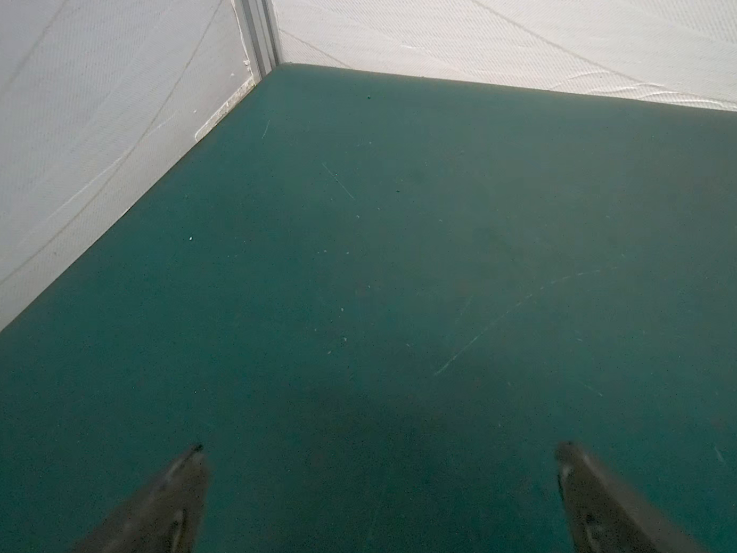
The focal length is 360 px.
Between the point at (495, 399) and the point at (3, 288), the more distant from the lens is the point at (3, 288).
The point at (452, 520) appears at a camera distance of 142 mm.
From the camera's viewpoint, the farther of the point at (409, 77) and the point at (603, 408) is the point at (409, 77).
